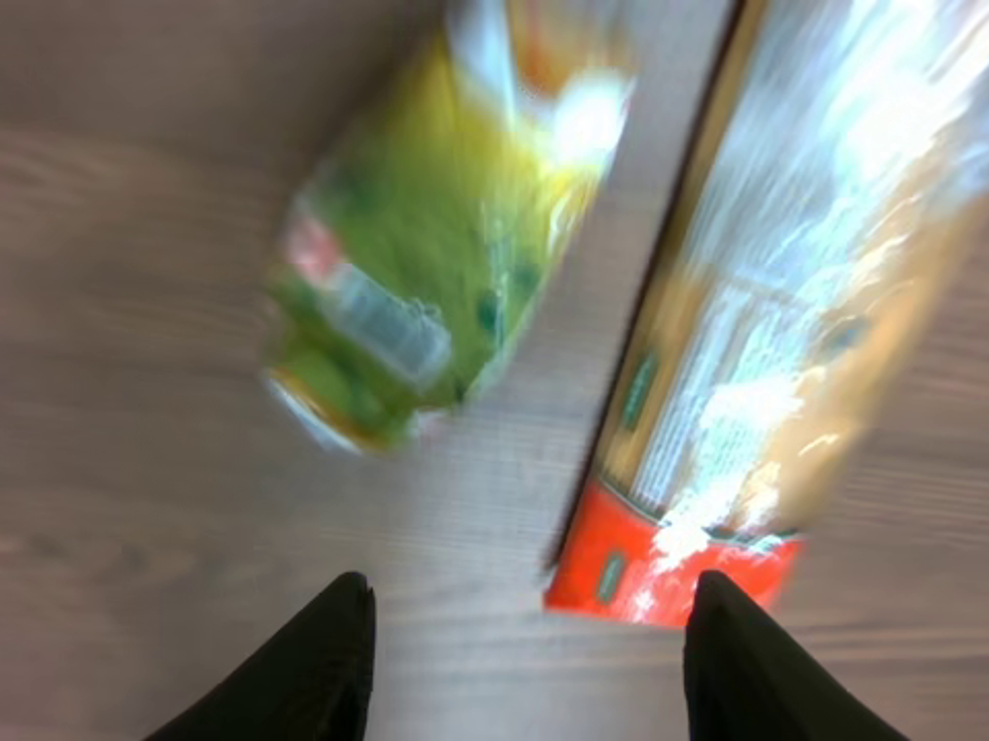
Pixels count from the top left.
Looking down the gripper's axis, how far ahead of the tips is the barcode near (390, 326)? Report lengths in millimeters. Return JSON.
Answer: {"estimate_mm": 103}
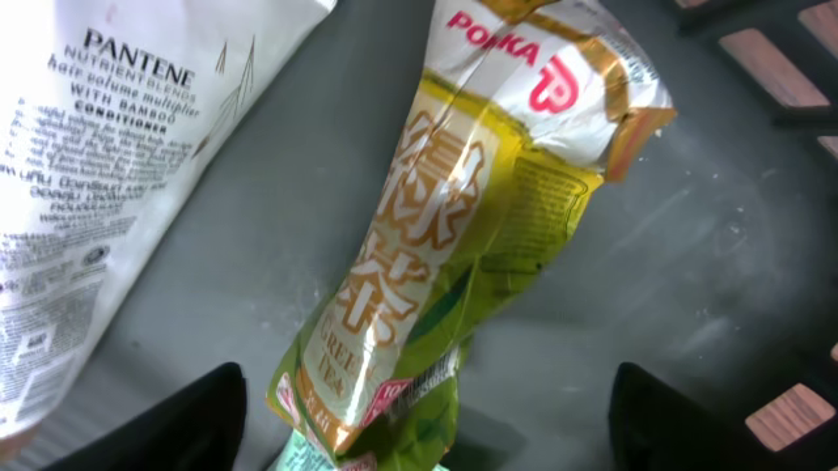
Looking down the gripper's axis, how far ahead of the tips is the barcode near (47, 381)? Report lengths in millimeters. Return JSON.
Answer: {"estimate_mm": 35}
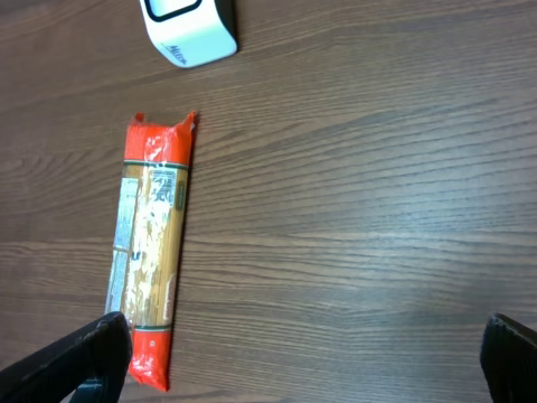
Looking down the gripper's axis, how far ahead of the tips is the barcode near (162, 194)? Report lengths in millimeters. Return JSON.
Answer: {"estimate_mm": 295}
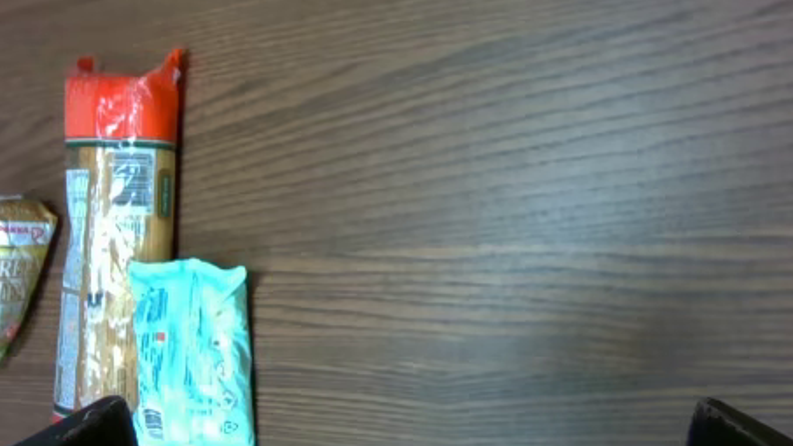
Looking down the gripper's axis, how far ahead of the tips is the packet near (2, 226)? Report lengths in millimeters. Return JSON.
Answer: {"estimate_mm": 283}
